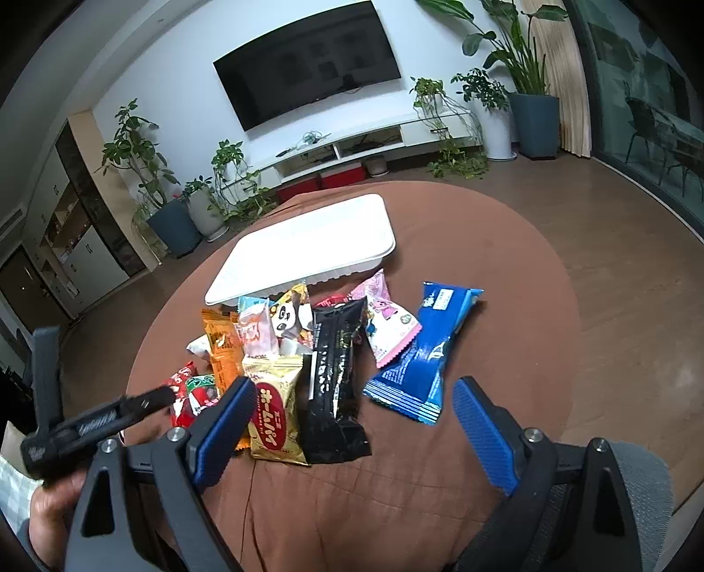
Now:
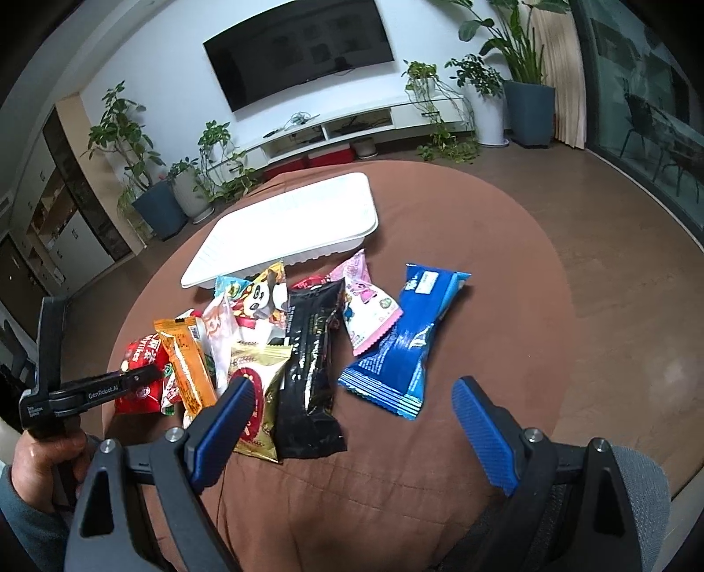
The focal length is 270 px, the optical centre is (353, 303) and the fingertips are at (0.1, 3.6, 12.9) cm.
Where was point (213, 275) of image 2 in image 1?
[235, 294]
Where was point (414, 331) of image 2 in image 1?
[432, 344]
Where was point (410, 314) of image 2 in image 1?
[428, 329]
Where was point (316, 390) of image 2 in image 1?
[343, 400]
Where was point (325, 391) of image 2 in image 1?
[351, 401]
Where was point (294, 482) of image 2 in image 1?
[321, 485]
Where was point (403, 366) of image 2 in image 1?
[423, 376]
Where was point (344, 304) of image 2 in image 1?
[367, 320]
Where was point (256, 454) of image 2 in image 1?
[285, 460]
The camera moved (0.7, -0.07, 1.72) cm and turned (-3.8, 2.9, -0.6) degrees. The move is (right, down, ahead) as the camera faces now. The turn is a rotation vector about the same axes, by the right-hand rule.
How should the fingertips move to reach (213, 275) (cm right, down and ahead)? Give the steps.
In image 1: (235, 294)
Lens distortion: too large to triangulate
Depth ≈ 29.0 cm
Right of the camera ≈ -16.8 cm
Down from the camera ≈ -3.4 cm
Offset = (right, down, depth) − fingertips = (-16.8, -3.4, 29.0) − (0.1, 3.6, 12.9) = (-16.9, -7.0, 16.1) cm
Would the fingertips close on that exact spot? no
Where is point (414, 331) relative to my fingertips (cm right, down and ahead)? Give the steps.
In image 1: (432, 344)
Lens distortion: small
Corrected for the turn = (432, 344) rotated by (3.8, -2.9, 0.6) degrees = (416, 326)
Parallax in y = 326 − 331 = -5 px, too small to triangulate
Depth ≈ 17.7 cm
Right of the camera = (x − centre x) × depth / focal length = (414 − 353) × 17.7 / 270 = 4.0 cm
Down from the camera = (y − centre y) × depth / focal length = (331 − 303) × 17.7 / 270 = 1.8 cm
Offset = (right, down, depth) − fingertips = (4.0, 1.8, 17.7) − (0.1, 3.6, 12.9) = (3.9, -1.8, 4.8) cm
Would the fingertips close on that exact spot? no
